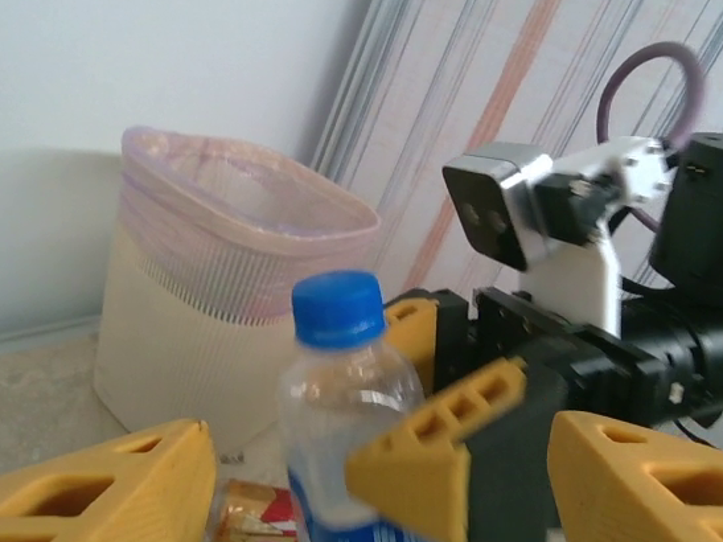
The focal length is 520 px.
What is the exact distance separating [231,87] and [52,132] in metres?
0.27

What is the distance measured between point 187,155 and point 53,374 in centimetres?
30.2

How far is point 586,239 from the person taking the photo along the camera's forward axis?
0.567 ft

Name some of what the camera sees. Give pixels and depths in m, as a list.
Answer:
- bin [208,333]: 0.488 m

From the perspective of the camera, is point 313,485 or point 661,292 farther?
point 661,292

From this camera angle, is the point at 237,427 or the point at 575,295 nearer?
the point at 575,295

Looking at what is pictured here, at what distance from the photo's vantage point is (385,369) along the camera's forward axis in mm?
171

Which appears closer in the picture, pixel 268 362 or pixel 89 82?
pixel 268 362

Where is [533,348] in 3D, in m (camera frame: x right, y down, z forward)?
(0.058, 0.026, 0.172)

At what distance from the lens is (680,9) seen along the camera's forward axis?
0.63 metres

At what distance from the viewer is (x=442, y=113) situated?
2.706 feet

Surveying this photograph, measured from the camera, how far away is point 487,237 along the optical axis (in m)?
0.20

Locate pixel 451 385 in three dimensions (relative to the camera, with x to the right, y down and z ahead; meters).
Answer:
(0.040, 0.051, 0.231)

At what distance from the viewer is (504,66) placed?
2.496ft

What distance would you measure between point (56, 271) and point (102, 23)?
1.121 feet

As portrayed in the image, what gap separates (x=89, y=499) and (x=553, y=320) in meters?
0.16

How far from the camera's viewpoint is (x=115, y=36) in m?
0.61

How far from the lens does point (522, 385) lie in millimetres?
159
